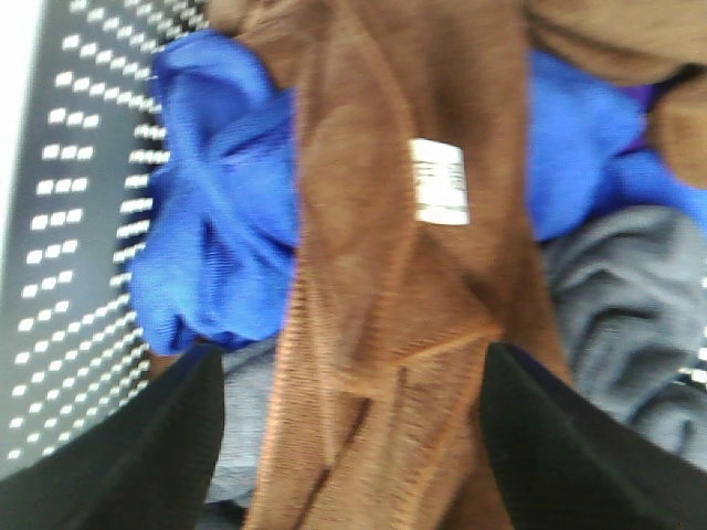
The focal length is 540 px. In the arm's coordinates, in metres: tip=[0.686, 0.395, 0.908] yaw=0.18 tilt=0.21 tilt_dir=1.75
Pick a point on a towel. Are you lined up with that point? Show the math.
Towel: pixel (375, 287)
Going straight down, the gripper lands at: (349, 340)
Offset right in the picture ≈ 0.007 m
Offset up in the picture ≈ 0.014 m
Picture right, in the arm's axes = (cos(yaw), sin(yaw)) = (cos(0.18), sin(0.18)) = (0.984, 0.179)
Picture up, in the arm's axes = (-sin(yaw), cos(yaw)) = (-0.179, 0.984)
Move = offset right * picture right + offset up * picture up = 0.007 * (0.984, 0.179) + 0.014 * (-0.179, 0.984) = (0.004, 0.015) m
New position = tip + move = (0.686, 0.395) + (0.004, 0.015) = (0.690, 0.410) m
Distance to move = sqrt(0.004^2 + 0.015^2) = 0.016 m
Lined up (within 0.02 m)? 0.016 < 0.02, so yes
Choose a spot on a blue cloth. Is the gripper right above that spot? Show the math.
Blue cloth: pixel (215, 244)
Going straight down, the gripper lands at: (349, 340)
Offset right in the picture ≈ -0.052 m
Offset up in the picture ≈ 0.014 m
Picture right, in the arm's axes = (cos(yaw), sin(yaw)) = (cos(0.18), sin(0.18)) = (0.984, 0.179)
Picture up, in the arm's axes = (-sin(yaw), cos(yaw)) = (-0.179, 0.984)
Move = offset right * picture right + offset up * picture up = -0.052 * (0.984, 0.179) + 0.014 * (-0.179, 0.984) = (-0.054, 0.004) m
New position = tip + move = (0.686, 0.395) + (-0.054, 0.004) = (0.632, 0.399) m
Distance to move = sqrt((-0.054)^2 + 0.004^2) = 0.054 m
Lined up (within 0.02 m)? 0.054 >= 0.02, so no
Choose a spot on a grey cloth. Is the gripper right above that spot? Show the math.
Grey cloth: pixel (630, 299)
Going straight down, the gripper lands at: (349, 340)
Offset right in the picture ≈ 0.117 m
Offset up in the picture ≈ -0.006 m (measured in the arm's xy plane; from this camera angle, the point appears above the landing spot)
Picture right, in the arm's axes = (cos(yaw), sin(yaw)) = (cos(0.18), sin(0.18)) = (0.984, 0.179)
Picture up, in the arm's axes = (-sin(yaw), cos(yaw)) = (-0.179, 0.984)
Move = offset right * picture right + offset up * picture up = 0.117 * (0.984, 0.179) + (-0.006) * (-0.179, 0.984) = (0.116, 0.015) m
New position = tip + move = (0.686, 0.395) + (0.116, 0.015) = (0.802, 0.410) m
Distance to move = sqrt(0.116^2 + 0.015^2) = 0.117 m
Lined up (within 0.02 m)? 0.117 >= 0.02, so no
